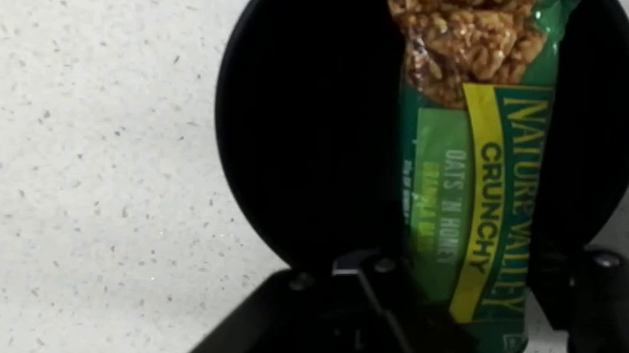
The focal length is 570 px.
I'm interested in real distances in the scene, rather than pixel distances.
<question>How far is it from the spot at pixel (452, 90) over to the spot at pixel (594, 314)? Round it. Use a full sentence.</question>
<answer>The segment joining the spot at pixel (452, 90) and the spot at pixel (594, 314) has a length of 6 centimetres.</answer>
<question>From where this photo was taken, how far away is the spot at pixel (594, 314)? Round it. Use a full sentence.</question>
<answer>The range from the camera to the spot at pixel (594, 314) is 11 centimetres.</answer>
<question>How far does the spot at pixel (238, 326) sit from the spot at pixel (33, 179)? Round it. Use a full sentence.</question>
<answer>Measured point to point, the spot at pixel (33, 179) and the spot at pixel (238, 326) are 19 centimetres apart.</answer>
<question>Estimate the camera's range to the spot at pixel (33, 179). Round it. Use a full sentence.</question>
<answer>From where the picture was taken, the spot at pixel (33, 179) is about 26 centimetres away.</answer>
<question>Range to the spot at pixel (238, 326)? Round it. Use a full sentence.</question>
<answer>The spot at pixel (238, 326) lies at roughly 11 centimetres from the camera.</answer>
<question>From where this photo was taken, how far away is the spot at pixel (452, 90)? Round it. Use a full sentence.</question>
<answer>Measured from the camera, the spot at pixel (452, 90) is 14 centimetres away.</answer>
